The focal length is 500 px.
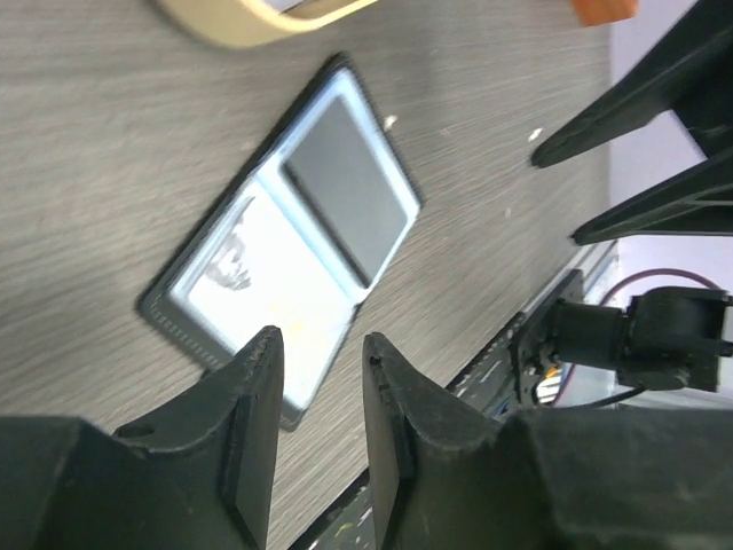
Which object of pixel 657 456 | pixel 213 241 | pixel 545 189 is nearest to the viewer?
pixel 657 456

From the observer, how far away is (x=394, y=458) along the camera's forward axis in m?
0.07

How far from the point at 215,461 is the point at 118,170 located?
135 millimetres

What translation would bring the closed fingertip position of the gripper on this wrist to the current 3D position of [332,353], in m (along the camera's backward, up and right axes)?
(-0.101, -0.021, -0.003)

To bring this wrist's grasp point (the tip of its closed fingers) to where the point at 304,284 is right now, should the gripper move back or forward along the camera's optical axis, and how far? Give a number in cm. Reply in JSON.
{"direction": "forward", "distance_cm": 7.9}

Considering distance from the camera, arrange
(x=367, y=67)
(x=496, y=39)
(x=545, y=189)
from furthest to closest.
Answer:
1. (x=545, y=189)
2. (x=496, y=39)
3. (x=367, y=67)

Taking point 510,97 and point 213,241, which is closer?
point 213,241

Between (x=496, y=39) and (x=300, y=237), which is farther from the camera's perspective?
(x=496, y=39)

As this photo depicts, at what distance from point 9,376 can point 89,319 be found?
2.8 centimetres

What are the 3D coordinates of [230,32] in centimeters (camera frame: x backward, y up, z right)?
(-16.7, 8.3, -4.7)

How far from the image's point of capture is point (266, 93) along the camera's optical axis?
0.690ft

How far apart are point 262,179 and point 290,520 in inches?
6.66

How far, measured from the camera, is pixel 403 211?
28.3cm

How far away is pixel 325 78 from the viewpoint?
23.0 centimetres

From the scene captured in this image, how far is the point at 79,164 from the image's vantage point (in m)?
0.15

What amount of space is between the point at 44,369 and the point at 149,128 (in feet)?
0.29

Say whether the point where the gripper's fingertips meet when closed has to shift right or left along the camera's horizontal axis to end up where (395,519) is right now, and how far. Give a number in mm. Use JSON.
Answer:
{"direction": "right", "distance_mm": 18}

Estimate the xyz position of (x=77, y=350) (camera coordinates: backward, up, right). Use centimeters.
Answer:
(-15.5, -2.5, -9.5)

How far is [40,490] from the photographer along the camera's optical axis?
30 millimetres

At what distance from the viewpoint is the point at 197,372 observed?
194 mm

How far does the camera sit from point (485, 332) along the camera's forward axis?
415 mm

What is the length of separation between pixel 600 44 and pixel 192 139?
1.965 feet

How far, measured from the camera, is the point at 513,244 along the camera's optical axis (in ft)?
1.46

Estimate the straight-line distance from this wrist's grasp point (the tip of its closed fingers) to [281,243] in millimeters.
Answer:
77

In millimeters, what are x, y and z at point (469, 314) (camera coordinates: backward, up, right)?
(-388, -30, 78)

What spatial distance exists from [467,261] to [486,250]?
34 mm

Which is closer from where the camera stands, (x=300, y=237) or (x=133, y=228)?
(x=133, y=228)
